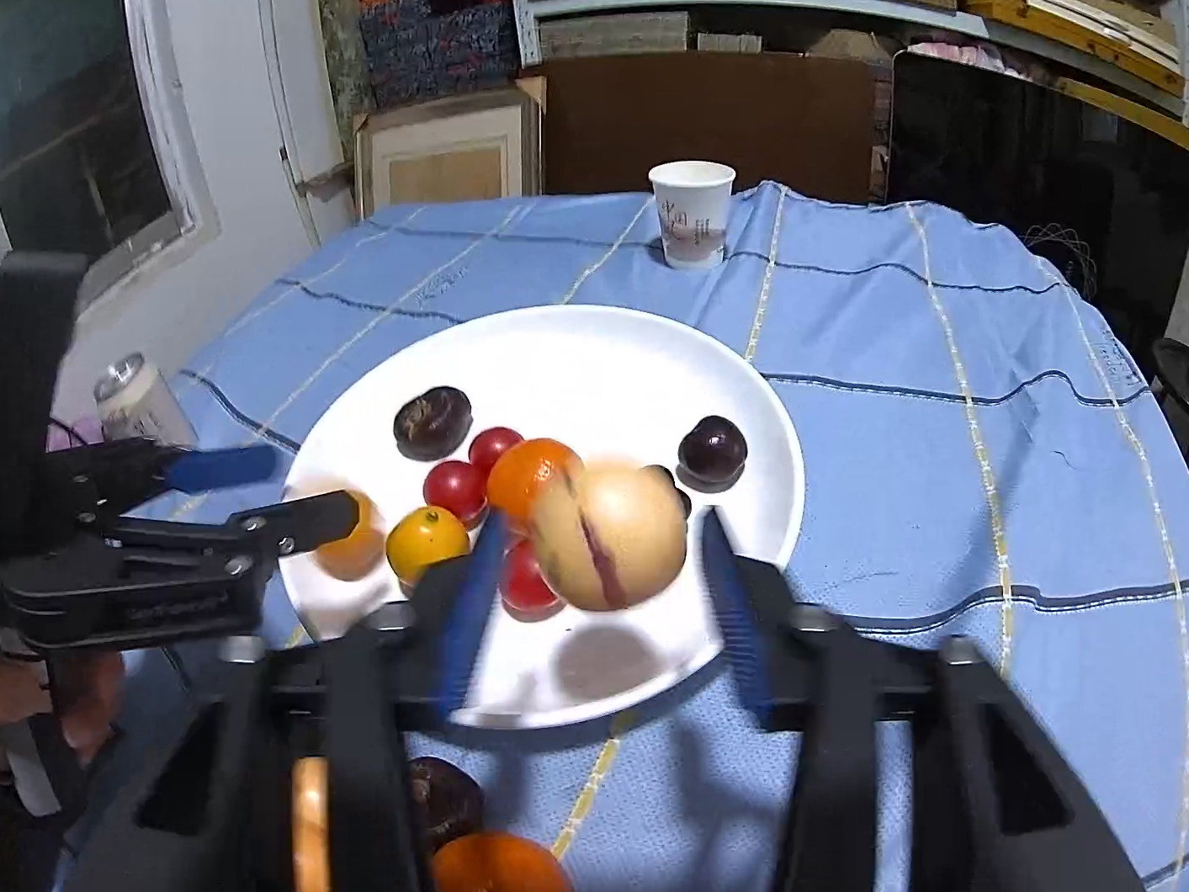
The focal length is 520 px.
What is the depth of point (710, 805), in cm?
13.8
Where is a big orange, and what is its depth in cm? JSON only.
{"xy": [533, 462], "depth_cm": 21.8}
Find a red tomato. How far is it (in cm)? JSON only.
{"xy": [496, 439], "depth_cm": 24.9}
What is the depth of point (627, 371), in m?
0.311
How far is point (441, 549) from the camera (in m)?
0.193
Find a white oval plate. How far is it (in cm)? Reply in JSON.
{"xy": [613, 382], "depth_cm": 31.0}
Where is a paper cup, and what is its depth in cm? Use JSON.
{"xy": [692, 193], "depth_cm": 38.9}
